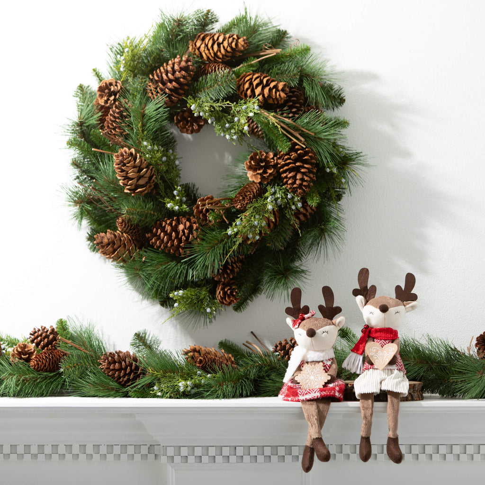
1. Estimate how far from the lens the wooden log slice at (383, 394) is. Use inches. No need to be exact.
Roughly 44 inches.
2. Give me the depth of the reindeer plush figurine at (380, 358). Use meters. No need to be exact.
The camera is 1.10 meters from the reindeer plush figurine at (380, 358).
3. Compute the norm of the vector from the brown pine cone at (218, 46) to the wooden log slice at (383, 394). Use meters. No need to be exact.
Close to 0.78 meters.
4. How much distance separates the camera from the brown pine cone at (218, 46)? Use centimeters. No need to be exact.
Close to 128 centimeters.
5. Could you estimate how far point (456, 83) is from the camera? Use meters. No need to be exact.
That's 1.36 meters.
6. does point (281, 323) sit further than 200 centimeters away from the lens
No
